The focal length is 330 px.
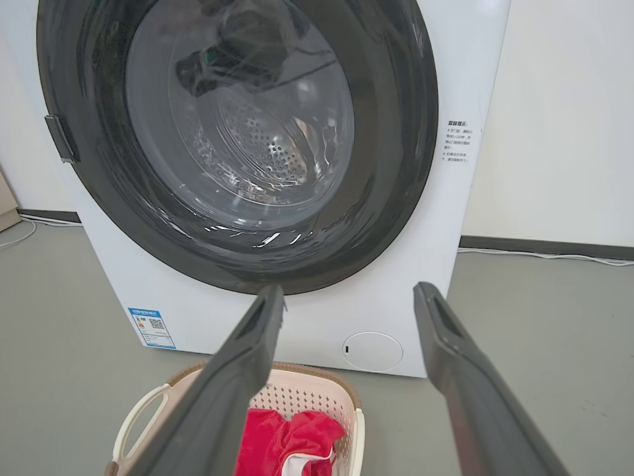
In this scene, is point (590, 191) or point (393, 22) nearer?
point (393, 22)

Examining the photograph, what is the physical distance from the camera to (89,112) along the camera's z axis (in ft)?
1.49

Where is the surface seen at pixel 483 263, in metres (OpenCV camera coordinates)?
(0.510, 0.077, 0.959)

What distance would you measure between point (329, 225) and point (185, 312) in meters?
0.35

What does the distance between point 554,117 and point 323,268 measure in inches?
32.92

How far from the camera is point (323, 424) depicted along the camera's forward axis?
450 millimetres

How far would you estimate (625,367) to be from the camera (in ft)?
1.90

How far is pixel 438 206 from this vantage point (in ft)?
1.43

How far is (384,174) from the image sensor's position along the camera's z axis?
414 mm

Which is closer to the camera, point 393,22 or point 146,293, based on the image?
point 393,22

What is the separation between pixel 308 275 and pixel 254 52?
300 mm

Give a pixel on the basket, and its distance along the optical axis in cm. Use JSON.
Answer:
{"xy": [310, 390], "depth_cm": 50.2}

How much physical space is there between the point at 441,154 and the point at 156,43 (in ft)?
1.22

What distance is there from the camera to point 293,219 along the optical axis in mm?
493

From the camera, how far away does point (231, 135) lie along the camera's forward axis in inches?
18.91

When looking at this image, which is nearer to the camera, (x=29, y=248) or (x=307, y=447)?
(x=307, y=447)

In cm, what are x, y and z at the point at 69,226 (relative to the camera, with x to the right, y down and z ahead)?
(-98.3, -4.4, 135.7)

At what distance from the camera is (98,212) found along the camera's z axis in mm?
552
